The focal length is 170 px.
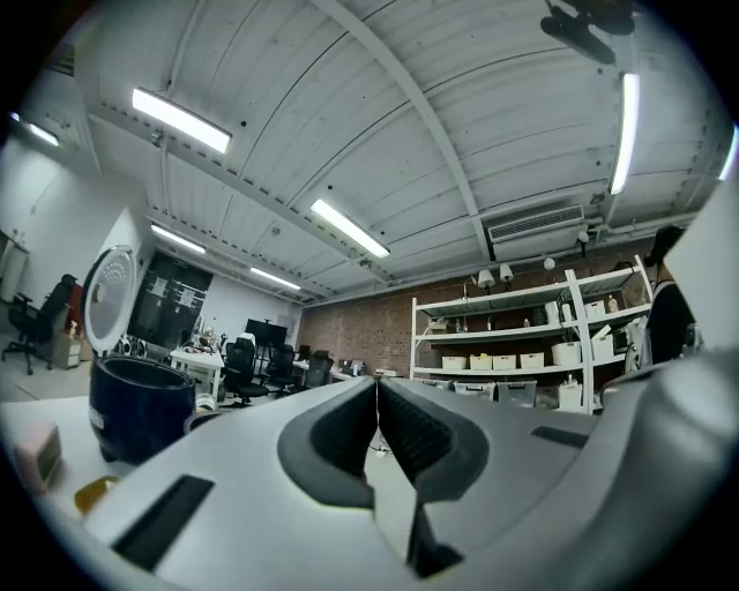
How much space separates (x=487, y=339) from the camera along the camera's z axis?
201.9 centimetres

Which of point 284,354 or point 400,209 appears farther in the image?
point 284,354

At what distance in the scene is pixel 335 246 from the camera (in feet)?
8.96

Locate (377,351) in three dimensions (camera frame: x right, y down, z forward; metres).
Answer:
(0.049, 1.158, 3.408)

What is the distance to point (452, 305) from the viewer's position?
213.5 cm

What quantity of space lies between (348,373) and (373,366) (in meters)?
0.52

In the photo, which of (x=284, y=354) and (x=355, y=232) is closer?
(x=355, y=232)

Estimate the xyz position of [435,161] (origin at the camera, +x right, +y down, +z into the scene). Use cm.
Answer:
(61.5, -134.0, 145.2)

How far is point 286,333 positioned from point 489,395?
5.35 m

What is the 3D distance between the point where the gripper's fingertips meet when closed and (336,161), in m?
2.07

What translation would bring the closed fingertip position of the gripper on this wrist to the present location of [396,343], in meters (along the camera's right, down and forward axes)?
(0.406, 0.877, 3.085)

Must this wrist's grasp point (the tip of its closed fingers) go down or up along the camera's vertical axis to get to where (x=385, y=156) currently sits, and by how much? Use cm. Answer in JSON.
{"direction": "up", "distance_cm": 142.8}

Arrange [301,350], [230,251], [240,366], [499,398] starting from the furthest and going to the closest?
1. [301,350]
2. [230,251]
3. [240,366]
4. [499,398]

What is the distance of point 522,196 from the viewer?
158.8 cm

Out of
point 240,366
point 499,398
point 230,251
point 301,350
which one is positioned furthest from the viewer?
point 301,350

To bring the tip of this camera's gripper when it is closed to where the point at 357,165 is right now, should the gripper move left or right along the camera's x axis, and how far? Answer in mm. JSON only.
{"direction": "left", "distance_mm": 189}

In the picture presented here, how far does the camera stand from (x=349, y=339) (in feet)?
13.10

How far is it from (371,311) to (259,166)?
3239mm

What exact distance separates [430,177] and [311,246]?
2.32 metres

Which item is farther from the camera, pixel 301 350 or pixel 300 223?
pixel 301 350

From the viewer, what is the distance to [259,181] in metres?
1.73

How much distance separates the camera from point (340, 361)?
3.82 m

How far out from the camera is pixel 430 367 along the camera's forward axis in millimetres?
2096

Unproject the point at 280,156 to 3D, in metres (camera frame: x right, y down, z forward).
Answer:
(-1.015, -1.482, 1.450)

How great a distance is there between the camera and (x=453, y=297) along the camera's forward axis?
9.281 ft

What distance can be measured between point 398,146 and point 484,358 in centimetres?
236.5

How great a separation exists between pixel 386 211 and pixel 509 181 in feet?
5.08
